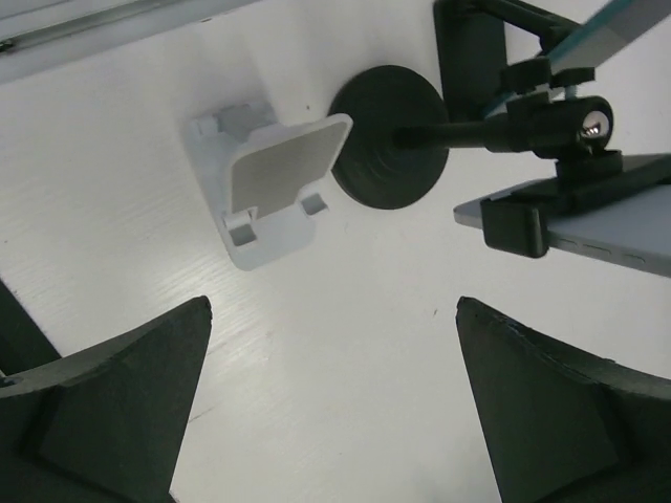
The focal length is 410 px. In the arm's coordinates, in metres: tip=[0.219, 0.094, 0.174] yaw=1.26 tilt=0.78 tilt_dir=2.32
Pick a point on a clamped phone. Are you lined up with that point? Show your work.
Clamped phone: pixel (619, 225)
Where the gripper would land, going straight down: (249, 246)
Error right in the image ≈ 0.101 m
Error up in the image ≈ 0.027 m
Image right, in the arm's axes = (cos(yaw), sin(yaw)) = (cos(1.26), sin(1.26)) = (0.306, 0.952)
Image up, in the arm's axes = (-sin(yaw), cos(yaw)) = (-0.952, 0.306)
Move = error right × image right + error up × image up = 0.101 × (0.306, 0.952) + 0.027 × (-0.952, 0.306) = (0.005, 0.104) m
New position = tip + move = (0.219, 0.094) + (0.005, 0.104) = (0.224, 0.198) m
Length of the move = √(0.005² + 0.104²) = 0.104 m
Lined up (within 0.02 m)? 0.104 ≥ 0.02, so no
